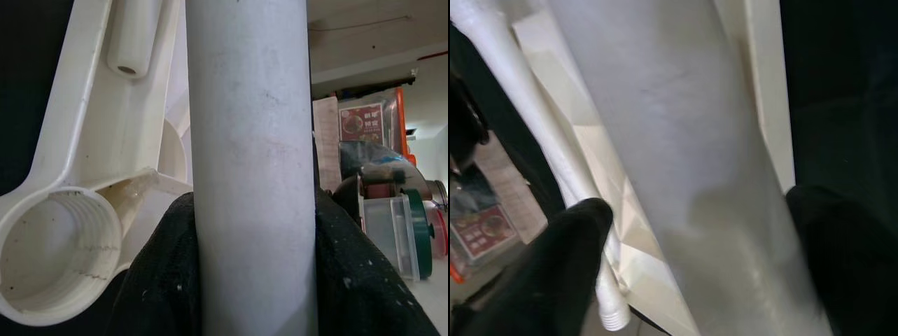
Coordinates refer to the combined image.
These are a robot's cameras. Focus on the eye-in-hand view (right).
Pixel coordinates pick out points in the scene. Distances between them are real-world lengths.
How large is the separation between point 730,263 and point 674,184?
2.4 cm

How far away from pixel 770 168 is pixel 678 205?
0.025 meters

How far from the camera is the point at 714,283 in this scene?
0.073 metres

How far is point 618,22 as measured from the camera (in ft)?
0.206

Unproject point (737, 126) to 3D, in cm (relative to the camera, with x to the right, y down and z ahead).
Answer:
(1.4, -1.0, 6.5)

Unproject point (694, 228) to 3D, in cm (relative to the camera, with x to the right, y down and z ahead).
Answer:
(0.5, 1.5, 7.0)

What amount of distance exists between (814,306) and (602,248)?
0.202 ft

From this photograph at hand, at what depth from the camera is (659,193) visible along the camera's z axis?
0.071m

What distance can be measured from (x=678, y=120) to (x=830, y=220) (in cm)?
4.9

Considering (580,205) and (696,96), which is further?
(580,205)

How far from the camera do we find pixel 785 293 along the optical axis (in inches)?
2.75

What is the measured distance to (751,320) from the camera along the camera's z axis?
2.83 inches

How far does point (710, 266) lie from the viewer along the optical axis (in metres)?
0.073

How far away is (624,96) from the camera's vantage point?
0.068m

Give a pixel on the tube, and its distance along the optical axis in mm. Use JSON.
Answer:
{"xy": [688, 154], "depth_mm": 65}

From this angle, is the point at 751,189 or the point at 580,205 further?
the point at 580,205

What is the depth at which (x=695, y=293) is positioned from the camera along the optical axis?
7.8 cm
